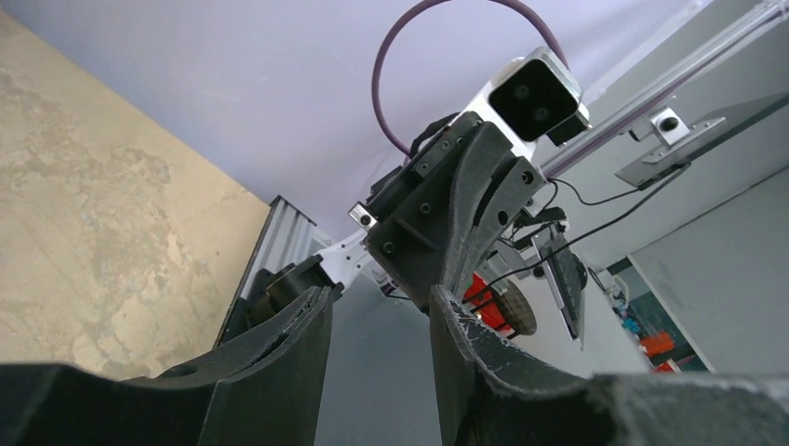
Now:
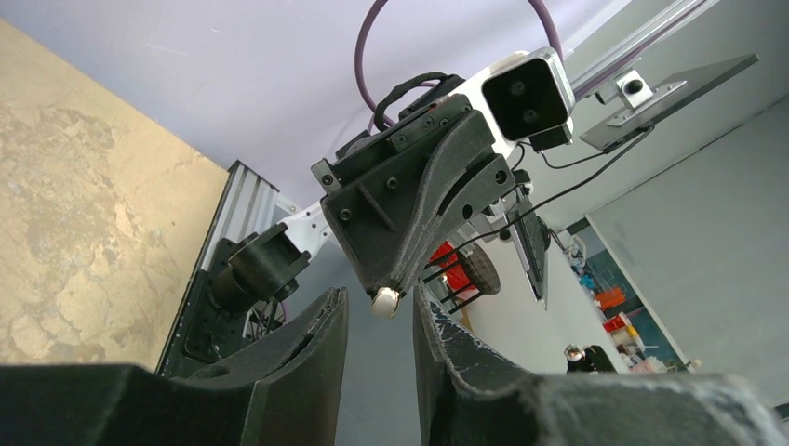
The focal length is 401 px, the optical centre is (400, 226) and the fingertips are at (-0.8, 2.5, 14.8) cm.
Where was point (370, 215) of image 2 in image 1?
[410, 244]
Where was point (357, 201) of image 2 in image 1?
[397, 233]
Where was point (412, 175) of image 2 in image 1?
[442, 197]
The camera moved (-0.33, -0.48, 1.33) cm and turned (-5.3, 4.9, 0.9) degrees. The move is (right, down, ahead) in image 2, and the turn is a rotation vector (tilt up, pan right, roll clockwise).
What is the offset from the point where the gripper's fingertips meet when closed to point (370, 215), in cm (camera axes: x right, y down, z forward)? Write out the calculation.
Same point in image 1: (410, 244)
Lens distortion: small
Corrected for the turn = (410, 244) rotated by (5.3, -4.9, -0.9) degrees = (376, 207)
Disparity in y = 207 − 215 = -8 px, too small to triangulate
Depth ≈ 20.4 cm
Right of the camera = (x − centre x) × depth ÷ focal length = (370 − 400) × 20.4 ÷ 401 = -1.5 cm
Down from the camera = (y − centre y) × depth ÷ focal length = (215 − 226) × 20.4 ÷ 401 = -0.6 cm
Offset = (right, down, depth) − fingertips = (-1.5, -0.6, 20.4) − (-0.8, 2.5, 14.8) = (-0.7, -3.1, 5.6) cm
Between the fingers? no
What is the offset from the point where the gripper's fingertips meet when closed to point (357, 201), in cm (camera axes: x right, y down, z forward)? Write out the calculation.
Same point in image 1: (397, 233)
Lens distortion: small
Corrected for the turn = (397, 233) rotated by (5.3, -4.9, -0.9) degrees = (362, 196)
Disparity in x = 362 − 357 = 5 px, too small to triangulate
Depth ≈ 21.0 cm
Right of the camera = (x − centre x) × depth ÷ focal length = (357 − 400) × 21.0 ÷ 401 = -2.3 cm
Down from the camera = (y − centre y) × depth ÷ focal length = (201 − 226) × 21.0 ÷ 401 = -1.3 cm
Offset = (right, down, depth) − fingertips = (-2.3, -1.3, 21.0) − (-0.8, 2.5, 14.8) = (-1.5, -3.8, 6.2) cm
Between the fingers? no
